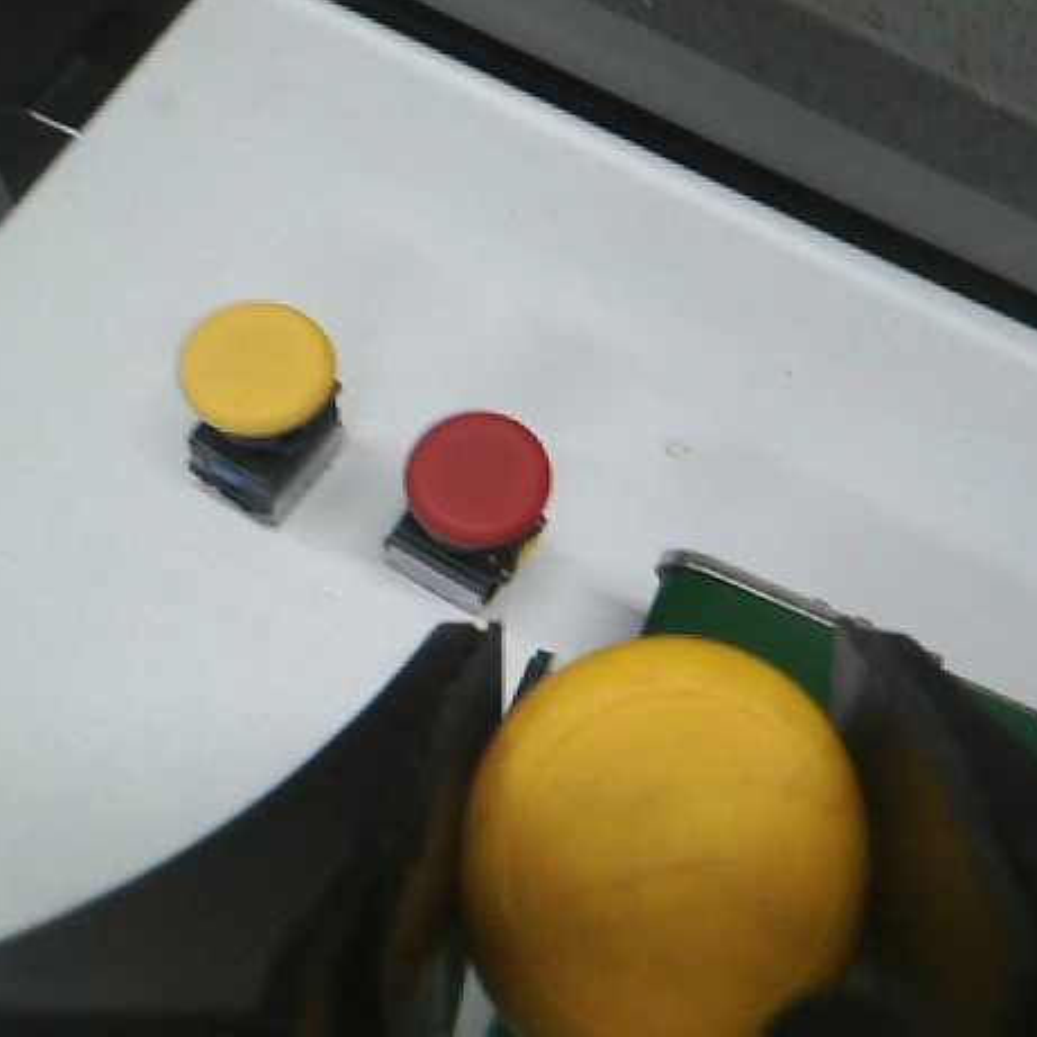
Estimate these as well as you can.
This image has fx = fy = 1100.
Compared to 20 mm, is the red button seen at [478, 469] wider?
Yep
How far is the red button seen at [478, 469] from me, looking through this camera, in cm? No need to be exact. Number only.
28
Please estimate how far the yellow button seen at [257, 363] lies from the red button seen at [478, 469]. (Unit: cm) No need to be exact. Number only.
6
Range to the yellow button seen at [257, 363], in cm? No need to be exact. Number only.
28
